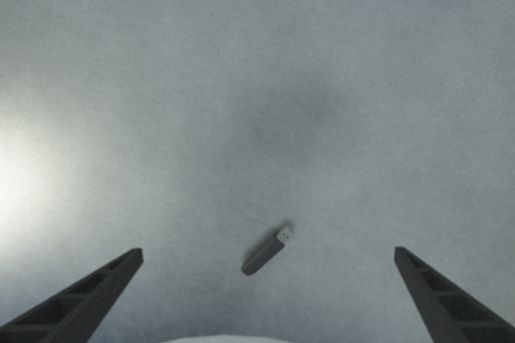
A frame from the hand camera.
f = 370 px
Question: From the wrist camera view, is pixel column 358, row 176 on the gripper's left side? Answer yes or no.
Answer: No

Question: From the wrist camera view, is pixel column 419, row 31 on the gripper's left side? Answer yes or no.
Answer: No

Question: From the wrist camera view, is pixel column 50, row 28 on the gripper's left side? Answer yes or no.
Answer: Yes

Question: How big is the sideways gap from the hand to the plug near column 267, row 251, and which way in centimeters?
Answer: Left: 1.0 cm

Question: Distance the end effector must still advance to draw level with the plug near column 267, row 251 in centimeters?
Answer: 11.2 cm

Question: If the end effector travels 8 cm straight along where it's pointed, does it stop short of pixel column 50, row 28? Answer yes or no.
Answer: Yes

Question: Pixel column 419, row 31: still ahead of the fingertips after they advance 20 cm in the direction they face? Answer yes or no.
Answer: No

Question: My camera shows pixel column 50, row 28; should I move up or down in this frame to point straight at it?
Answer: Up

